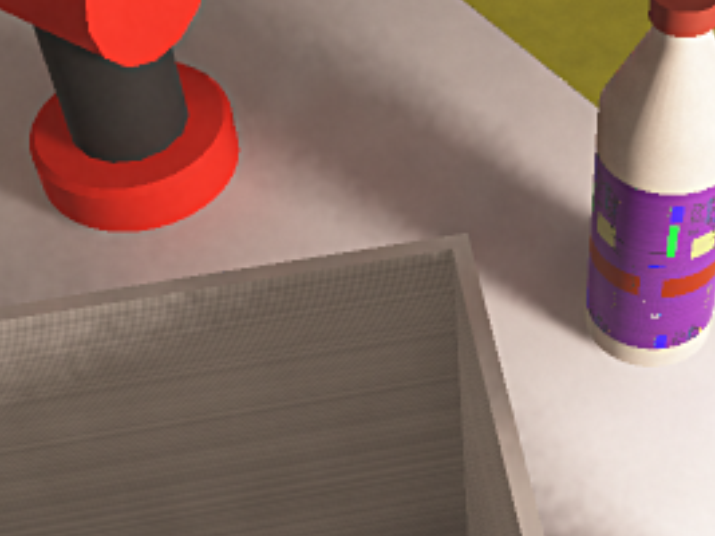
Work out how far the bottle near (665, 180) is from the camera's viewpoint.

Around 61.7 cm.

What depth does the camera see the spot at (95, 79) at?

Approximately 76.0 cm.

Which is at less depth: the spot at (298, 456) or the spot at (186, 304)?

I'd say the spot at (186, 304).

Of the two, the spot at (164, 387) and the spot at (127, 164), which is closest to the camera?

The spot at (164, 387), by the look of it.

